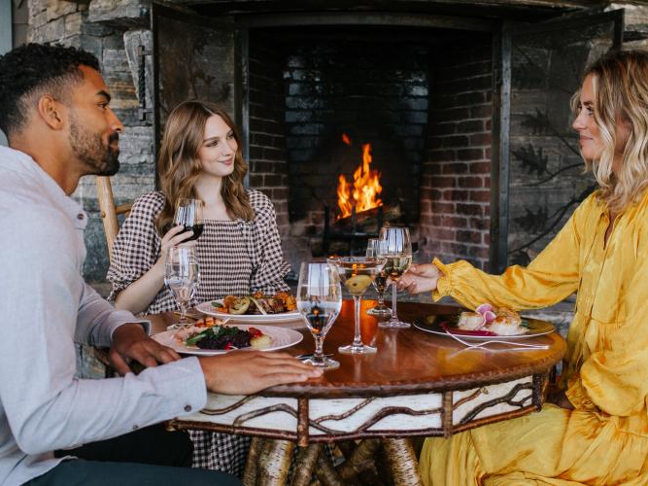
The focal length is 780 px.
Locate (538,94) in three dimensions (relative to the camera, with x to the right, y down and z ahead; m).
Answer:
(1.08, -0.74, 3.90)

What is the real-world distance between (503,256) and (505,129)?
646mm

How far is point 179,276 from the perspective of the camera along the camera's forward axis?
1804 millimetres

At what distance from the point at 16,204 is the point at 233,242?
4.99ft

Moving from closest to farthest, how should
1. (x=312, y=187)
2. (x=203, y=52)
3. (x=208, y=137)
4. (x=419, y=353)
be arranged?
1. (x=419, y=353)
2. (x=208, y=137)
3. (x=203, y=52)
4. (x=312, y=187)

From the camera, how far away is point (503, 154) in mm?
3966

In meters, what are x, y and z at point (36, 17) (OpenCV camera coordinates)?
(-1.45, -1.13, 3.91)

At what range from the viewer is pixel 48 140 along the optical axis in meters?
1.45

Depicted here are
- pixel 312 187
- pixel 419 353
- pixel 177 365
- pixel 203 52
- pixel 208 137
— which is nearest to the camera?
pixel 177 365

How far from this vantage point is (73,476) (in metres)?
1.32

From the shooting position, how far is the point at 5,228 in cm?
119

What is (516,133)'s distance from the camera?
12.9 ft

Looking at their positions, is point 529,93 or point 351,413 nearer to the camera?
point 351,413

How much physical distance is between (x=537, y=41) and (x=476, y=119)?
610 mm

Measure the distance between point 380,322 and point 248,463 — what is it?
495 mm

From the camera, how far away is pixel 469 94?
4397mm

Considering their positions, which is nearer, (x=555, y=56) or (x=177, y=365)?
(x=177, y=365)

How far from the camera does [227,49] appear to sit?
3.76 metres

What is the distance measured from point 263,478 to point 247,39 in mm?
2649

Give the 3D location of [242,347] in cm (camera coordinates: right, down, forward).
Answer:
(-16, 21, 156)

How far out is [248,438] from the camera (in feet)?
7.91

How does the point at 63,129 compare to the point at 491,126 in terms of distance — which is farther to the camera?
the point at 491,126

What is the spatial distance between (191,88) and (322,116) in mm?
1179
